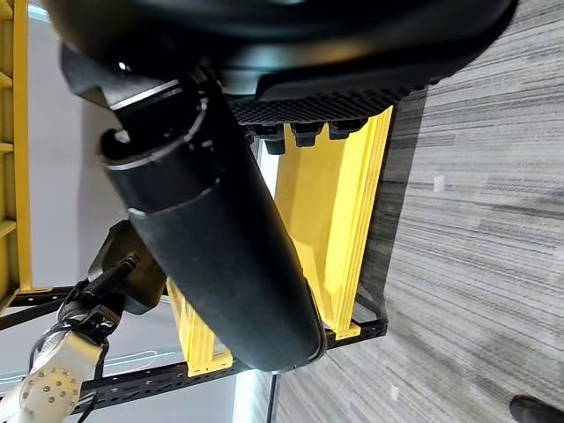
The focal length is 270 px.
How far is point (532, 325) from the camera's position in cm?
53.1

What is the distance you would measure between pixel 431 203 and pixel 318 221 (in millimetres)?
307

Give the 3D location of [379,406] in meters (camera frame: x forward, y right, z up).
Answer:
(0.834, 0.307, -0.589)

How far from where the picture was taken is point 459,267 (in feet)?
2.140

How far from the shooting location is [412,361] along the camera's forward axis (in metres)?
0.743

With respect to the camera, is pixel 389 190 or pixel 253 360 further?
pixel 389 190

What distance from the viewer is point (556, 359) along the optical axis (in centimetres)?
49.5

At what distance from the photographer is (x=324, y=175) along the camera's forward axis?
787 millimetres

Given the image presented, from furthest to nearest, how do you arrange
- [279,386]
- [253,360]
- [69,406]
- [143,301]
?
[279,386]
[143,301]
[69,406]
[253,360]

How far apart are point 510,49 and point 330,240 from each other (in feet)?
1.914

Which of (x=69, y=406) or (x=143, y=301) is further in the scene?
(x=143, y=301)

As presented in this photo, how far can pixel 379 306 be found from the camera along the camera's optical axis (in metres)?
0.846

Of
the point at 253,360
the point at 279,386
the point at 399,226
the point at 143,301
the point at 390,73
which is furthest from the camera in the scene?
the point at 279,386

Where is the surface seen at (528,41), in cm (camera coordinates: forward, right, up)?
(54.5, 51.3, 36.7)

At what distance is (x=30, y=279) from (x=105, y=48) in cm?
103.6

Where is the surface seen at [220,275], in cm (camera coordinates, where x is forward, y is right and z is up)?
(6.8, -1.6, -1.5)

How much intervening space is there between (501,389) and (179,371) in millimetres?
697

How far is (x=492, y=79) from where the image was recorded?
1.983ft

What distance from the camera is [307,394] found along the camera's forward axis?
1.147m

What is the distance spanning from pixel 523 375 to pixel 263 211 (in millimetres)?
760

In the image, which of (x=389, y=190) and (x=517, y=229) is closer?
(x=517, y=229)

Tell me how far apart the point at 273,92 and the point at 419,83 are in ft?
0.107

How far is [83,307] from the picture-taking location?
15.62 inches
